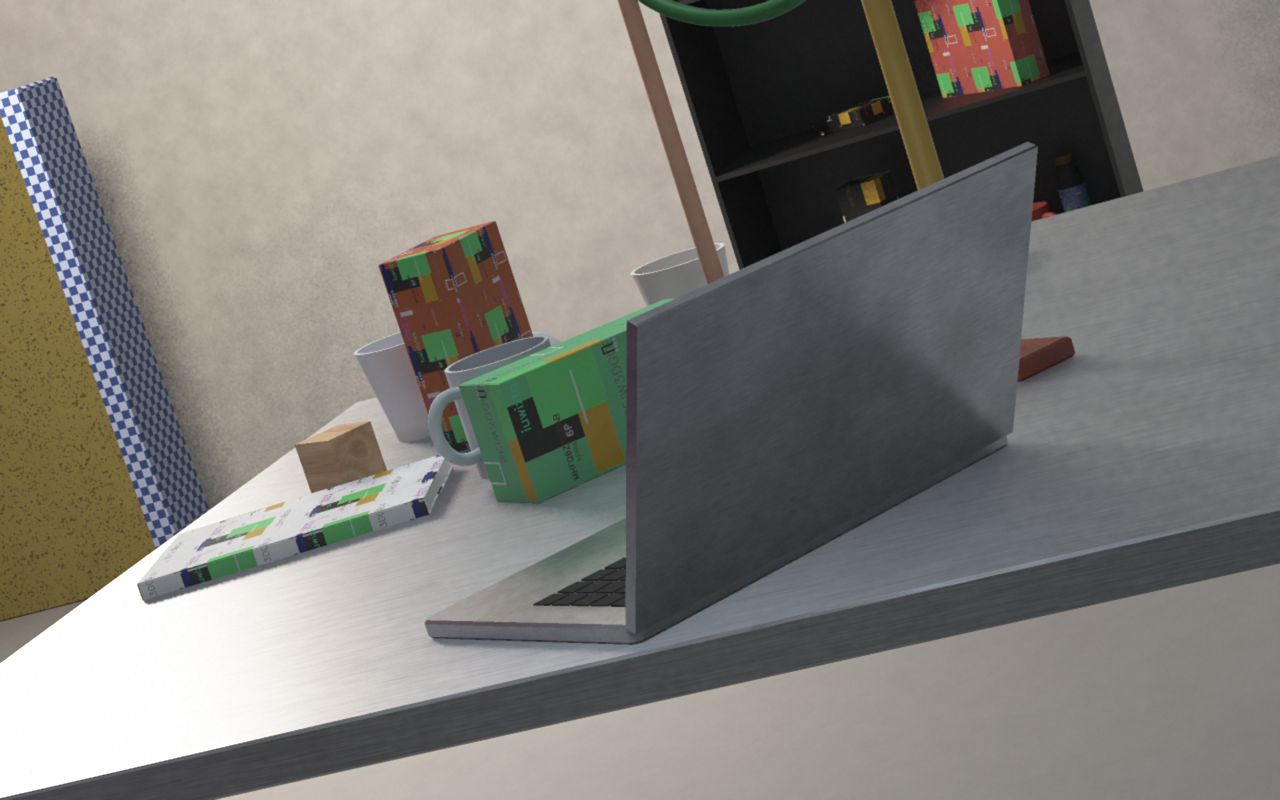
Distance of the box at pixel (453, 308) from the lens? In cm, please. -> approximately 225 centimetres
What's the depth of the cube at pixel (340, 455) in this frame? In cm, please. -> approximately 227 centimetres
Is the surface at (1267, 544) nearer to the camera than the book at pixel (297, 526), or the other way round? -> the surface at (1267, 544)
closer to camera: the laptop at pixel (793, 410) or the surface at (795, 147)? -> the laptop at pixel (793, 410)
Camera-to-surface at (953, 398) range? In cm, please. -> approximately 166 centimetres
